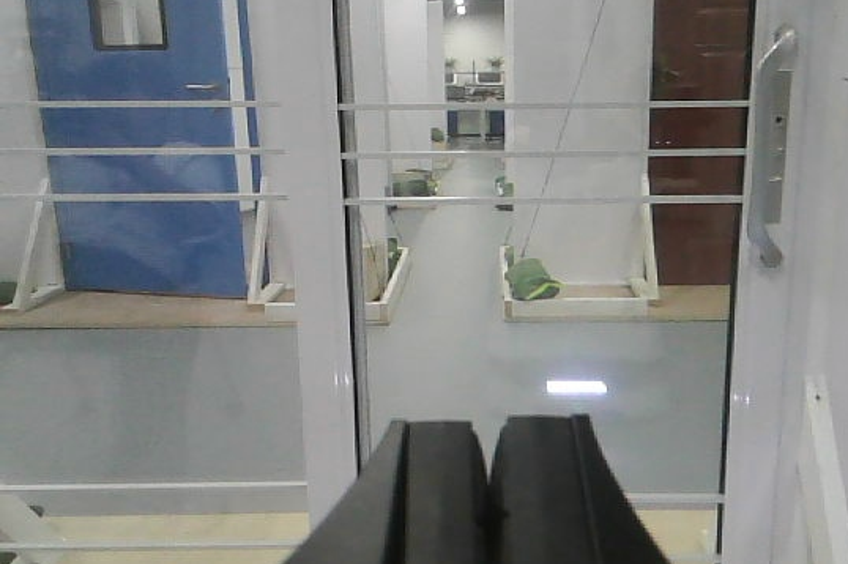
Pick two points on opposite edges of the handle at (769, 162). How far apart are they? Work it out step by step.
Actual size ~ 32.4 cm
Edge pixels: (763, 263), (779, 29)
Size in the image = sqrt((779 - 763)**2 + (263 - 29)**2) = 235 px
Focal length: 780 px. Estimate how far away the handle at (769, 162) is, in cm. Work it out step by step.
Distance from the camera = focal length * actual size / size in the image = 780 * 32.4 / 235 = 107.5 cm
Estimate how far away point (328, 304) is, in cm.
115.0
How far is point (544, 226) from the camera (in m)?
1.14
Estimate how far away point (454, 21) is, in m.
1.09
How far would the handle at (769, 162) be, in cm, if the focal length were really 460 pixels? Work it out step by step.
Distance from the camera = focal length * actual size / size in the image = 460 * 32.4 / 235 = 63.4 cm
